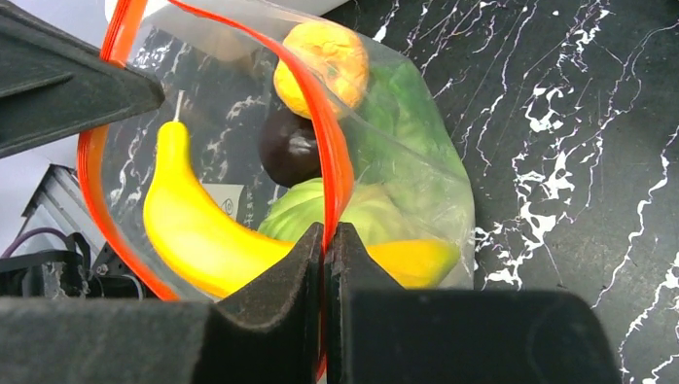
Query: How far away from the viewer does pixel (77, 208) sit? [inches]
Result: 24.5
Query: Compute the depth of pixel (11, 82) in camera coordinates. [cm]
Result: 16.8
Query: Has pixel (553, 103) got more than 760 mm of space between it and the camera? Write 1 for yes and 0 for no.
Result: 0
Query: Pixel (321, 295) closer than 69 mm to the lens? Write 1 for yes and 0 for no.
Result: 0
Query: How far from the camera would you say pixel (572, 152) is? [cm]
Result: 32.5
